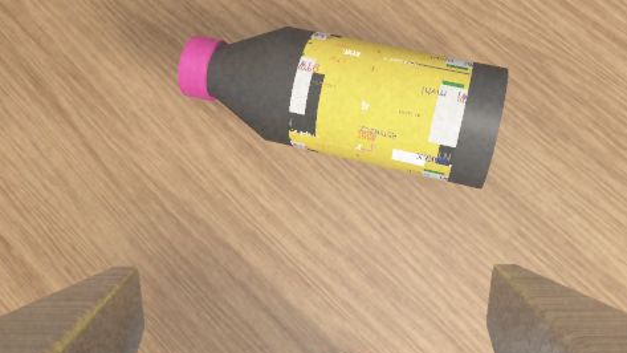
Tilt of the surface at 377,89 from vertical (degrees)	88
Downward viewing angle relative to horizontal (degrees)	77
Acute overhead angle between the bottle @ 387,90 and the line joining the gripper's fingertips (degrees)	15
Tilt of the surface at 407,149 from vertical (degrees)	39
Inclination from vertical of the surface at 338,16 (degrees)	90
